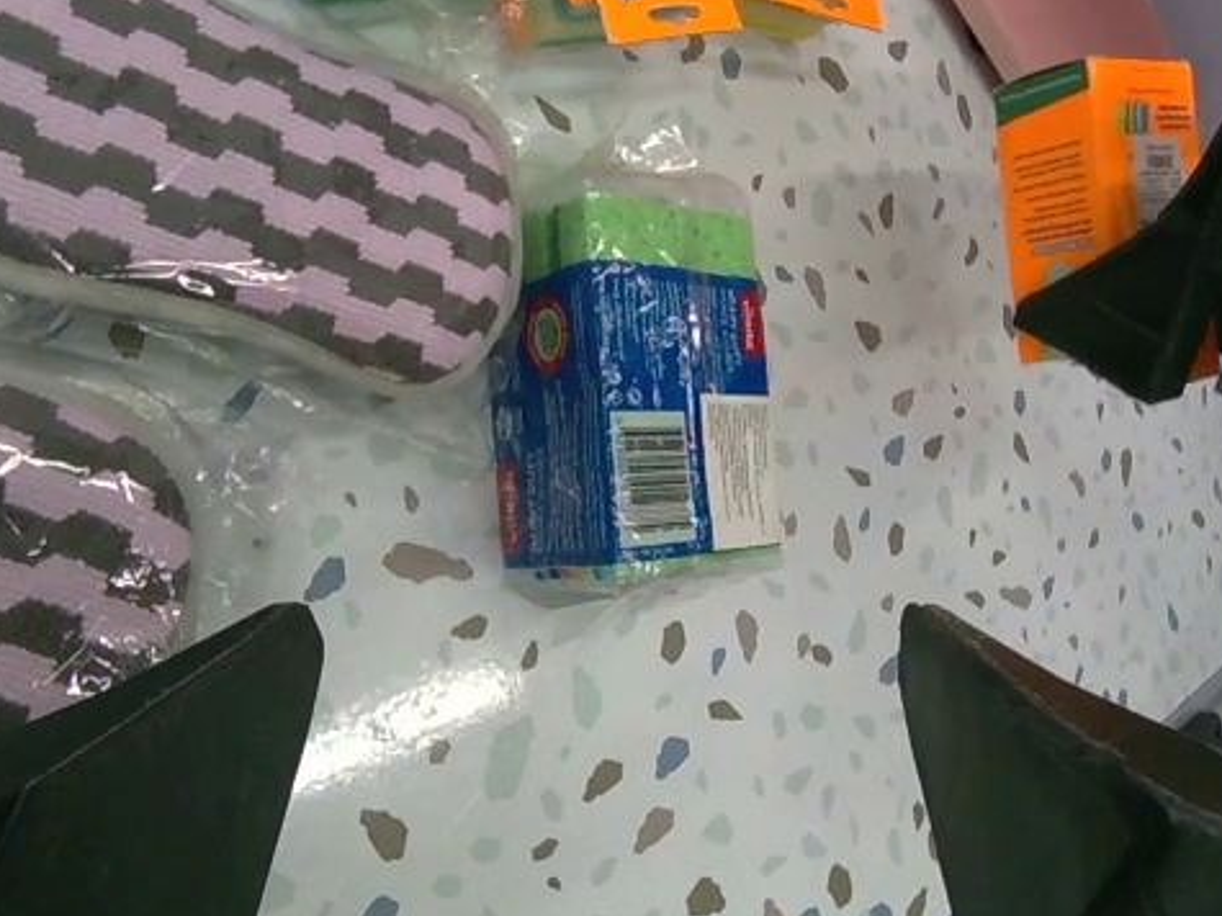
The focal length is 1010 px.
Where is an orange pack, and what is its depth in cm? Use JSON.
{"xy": [1097, 135], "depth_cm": 38.1}
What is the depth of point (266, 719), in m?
0.127
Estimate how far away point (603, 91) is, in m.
0.388
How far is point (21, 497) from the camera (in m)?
0.202
